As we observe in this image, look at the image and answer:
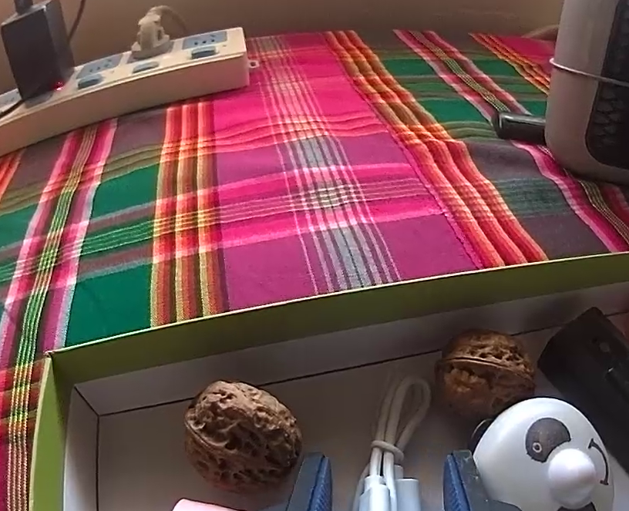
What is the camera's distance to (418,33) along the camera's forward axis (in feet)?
1.335

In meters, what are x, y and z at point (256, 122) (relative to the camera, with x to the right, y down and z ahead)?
(-0.035, -0.078, 0.269)

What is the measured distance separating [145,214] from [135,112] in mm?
131

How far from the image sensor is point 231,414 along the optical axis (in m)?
0.107

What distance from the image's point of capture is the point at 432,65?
0.344 meters

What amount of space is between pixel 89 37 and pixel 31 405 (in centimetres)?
42.1

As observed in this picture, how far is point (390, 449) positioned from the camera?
11.8cm

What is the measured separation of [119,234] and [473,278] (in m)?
0.155

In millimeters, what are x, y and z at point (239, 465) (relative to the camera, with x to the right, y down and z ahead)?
(-19, 50, 106)

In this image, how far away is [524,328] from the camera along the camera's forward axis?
0.146m

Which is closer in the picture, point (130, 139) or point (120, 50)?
point (130, 139)

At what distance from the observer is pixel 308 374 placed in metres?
0.144

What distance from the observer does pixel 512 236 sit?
0.193 metres

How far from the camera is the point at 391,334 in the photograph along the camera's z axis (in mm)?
138

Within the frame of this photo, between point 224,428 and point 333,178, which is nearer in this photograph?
point 224,428

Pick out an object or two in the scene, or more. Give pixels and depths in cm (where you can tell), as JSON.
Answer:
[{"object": "coiled white USB cable", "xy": [390, 499]}, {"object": "white egg-shaped panda toy", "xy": [548, 476], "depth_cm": 9.6}, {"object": "brown wrinkled walnut", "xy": [241, 442], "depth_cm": 10.6}]

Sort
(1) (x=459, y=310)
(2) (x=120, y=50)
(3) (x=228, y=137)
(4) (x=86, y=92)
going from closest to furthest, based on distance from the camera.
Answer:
(1) (x=459, y=310) < (3) (x=228, y=137) < (4) (x=86, y=92) < (2) (x=120, y=50)

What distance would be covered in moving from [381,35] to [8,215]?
0.333 m
